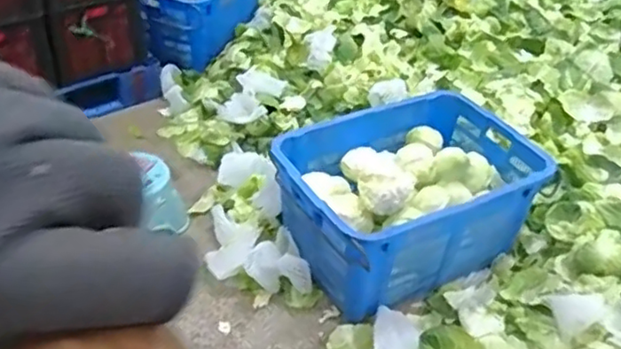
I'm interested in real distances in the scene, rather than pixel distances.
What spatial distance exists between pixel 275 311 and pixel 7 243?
1.629 m

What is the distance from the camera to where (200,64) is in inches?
99.29

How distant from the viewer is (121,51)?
226.0cm

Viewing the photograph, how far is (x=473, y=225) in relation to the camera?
65.57 inches

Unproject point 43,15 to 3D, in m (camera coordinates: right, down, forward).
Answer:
(-0.849, -0.507, 2.023)

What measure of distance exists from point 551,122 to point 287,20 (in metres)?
1.149

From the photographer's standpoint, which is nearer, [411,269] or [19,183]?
[19,183]

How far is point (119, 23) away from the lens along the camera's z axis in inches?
86.33

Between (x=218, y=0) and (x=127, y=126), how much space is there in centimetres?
65.9

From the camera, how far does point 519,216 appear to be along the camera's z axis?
1.740 metres

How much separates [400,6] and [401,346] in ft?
5.242

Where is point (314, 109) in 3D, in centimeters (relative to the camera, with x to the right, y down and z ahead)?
(1.4, -23.5, 228.6)

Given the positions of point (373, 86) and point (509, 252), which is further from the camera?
point (373, 86)

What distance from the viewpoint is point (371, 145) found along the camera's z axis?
6.365 feet

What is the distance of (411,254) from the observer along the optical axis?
161.2cm

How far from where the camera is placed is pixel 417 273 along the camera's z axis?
66.39 inches

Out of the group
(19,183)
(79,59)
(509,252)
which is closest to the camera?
(19,183)

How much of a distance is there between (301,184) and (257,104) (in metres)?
0.613

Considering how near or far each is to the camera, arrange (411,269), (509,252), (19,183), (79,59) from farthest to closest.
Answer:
(79,59)
(509,252)
(411,269)
(19,183)

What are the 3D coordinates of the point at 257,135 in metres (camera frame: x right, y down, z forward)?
(-0.183, -0.137, 2.202)

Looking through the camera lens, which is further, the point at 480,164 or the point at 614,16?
the point at 614,16

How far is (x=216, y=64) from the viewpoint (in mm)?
2484

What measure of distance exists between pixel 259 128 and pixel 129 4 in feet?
2.012
